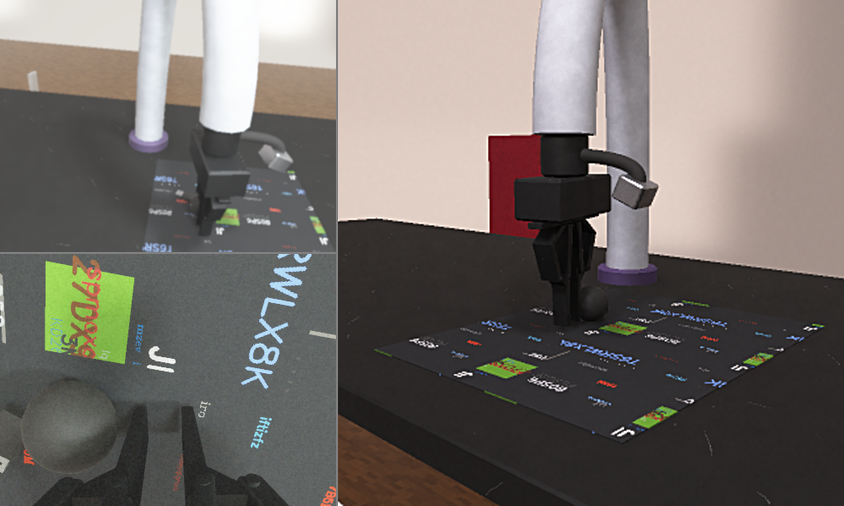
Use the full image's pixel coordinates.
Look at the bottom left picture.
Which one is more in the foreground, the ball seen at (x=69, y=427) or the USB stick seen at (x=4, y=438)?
The ball.
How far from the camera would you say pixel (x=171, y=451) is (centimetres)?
16.3 centimetres.
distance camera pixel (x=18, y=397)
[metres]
0.155 metres.
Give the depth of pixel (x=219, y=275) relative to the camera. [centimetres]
12.8 centimetres.
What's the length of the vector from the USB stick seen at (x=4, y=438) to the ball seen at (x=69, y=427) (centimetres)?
5.8 centimetres.
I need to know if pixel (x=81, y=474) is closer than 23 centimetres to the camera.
Yes.
